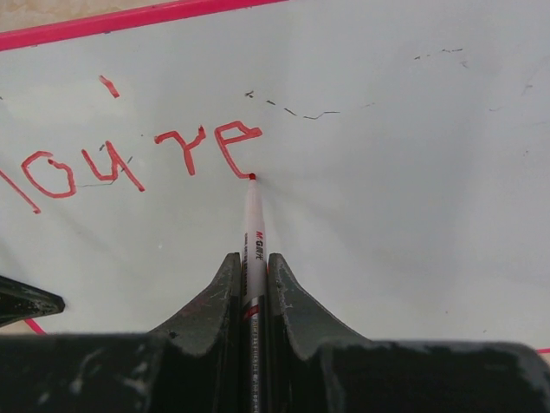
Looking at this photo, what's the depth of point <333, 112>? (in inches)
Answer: 6.5
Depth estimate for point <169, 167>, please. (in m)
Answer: 0.178
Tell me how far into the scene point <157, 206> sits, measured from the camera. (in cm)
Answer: 19.2
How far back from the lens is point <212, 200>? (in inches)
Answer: 7.5
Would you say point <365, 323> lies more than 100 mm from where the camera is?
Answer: yes
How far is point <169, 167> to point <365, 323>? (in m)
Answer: 0.168
